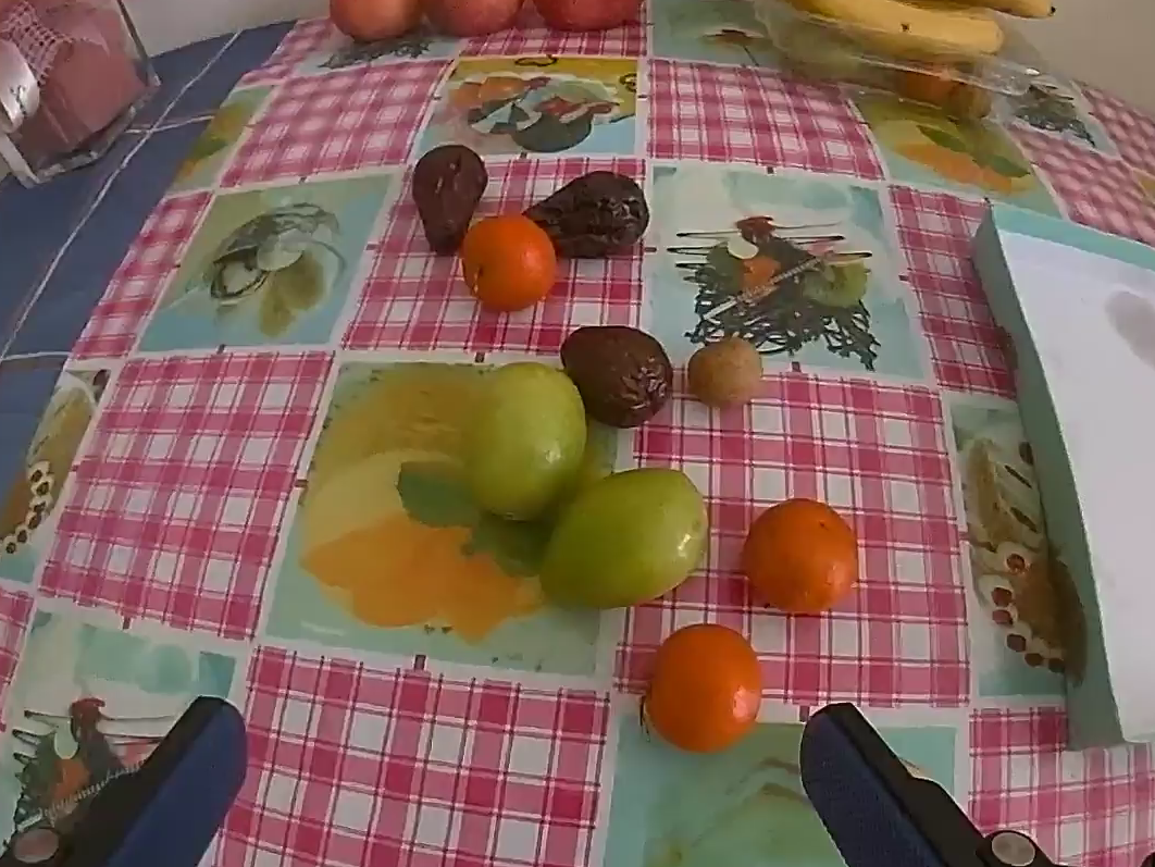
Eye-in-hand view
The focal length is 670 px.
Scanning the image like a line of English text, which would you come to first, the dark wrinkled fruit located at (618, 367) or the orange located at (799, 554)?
the dark wrinkled fruit
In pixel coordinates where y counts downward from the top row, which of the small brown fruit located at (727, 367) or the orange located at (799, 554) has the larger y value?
the orange
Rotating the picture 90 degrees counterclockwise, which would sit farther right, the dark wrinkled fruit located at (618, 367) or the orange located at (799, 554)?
the orange
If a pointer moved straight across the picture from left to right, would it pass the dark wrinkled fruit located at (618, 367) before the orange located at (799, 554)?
yes
